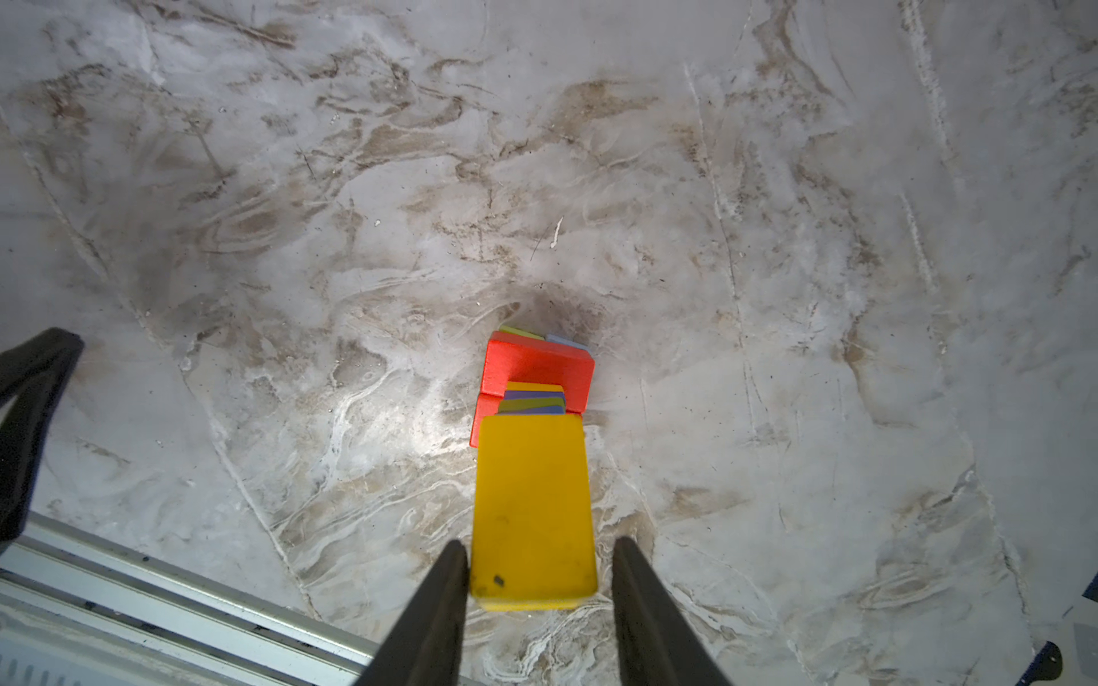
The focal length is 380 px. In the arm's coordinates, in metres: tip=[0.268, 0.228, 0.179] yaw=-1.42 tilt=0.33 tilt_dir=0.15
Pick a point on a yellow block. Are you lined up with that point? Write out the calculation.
Yellow block: pixel (532, 505)
Spot straight below the gripper: (536, 559)
Offset right in the image ≈ -0.001 m
Offset up in the image ≈ 0.013 m
Image right, in the arm's axes = (cos(yaw), sin(yaw)) = (cos(-1.42), sin(-1.42)) = (0.150, -0.989)
Image up, in the arm's axes = (-sin(yaw), cos(yaw)) = (0.989, 0.150)
Move = offset right * image right + offset up * image up = -0.001 * (0.150, -0.989) + 0.013 * (0.989, 0.150) = (0.013, 0.003) m
New position = tip + move = (0.268, 0.228) + (0.013, 0.003) = (0.281, 0.231) m
Length of the move = sqrt(0.013^2 + 0.003^2) = 0.013 m
Lined up (within 0.02 m)? 0.013 < 0.02, so yes
